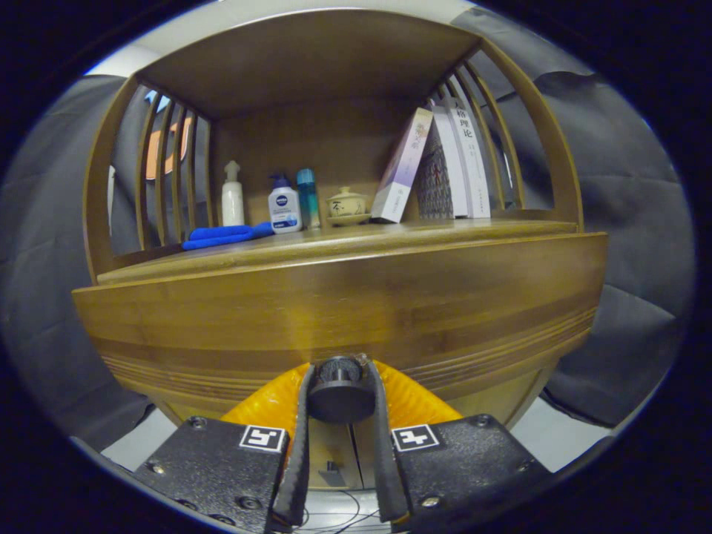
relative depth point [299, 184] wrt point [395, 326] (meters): 0.28
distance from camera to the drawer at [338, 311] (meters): 0.14
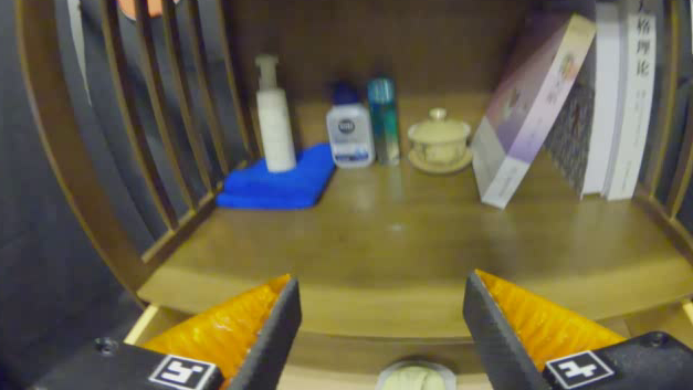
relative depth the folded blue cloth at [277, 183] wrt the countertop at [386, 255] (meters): 0.11
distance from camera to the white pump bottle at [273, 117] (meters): 0.47
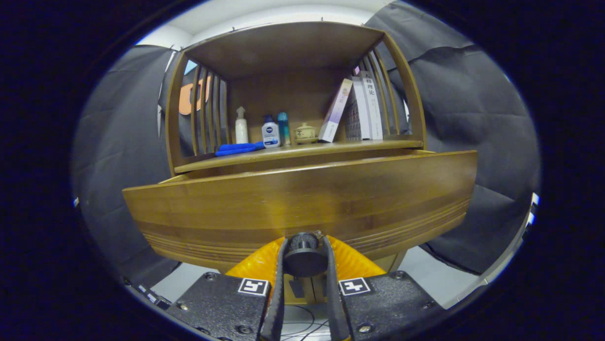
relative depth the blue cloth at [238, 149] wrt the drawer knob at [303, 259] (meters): 0.35
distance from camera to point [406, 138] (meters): 0.30
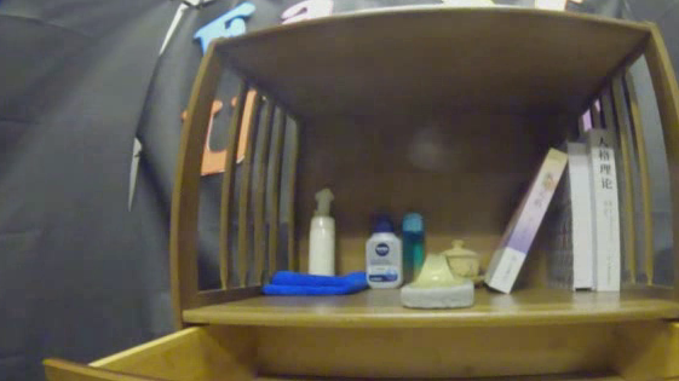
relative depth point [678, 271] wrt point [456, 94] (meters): -0.35
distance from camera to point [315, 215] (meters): 0.70
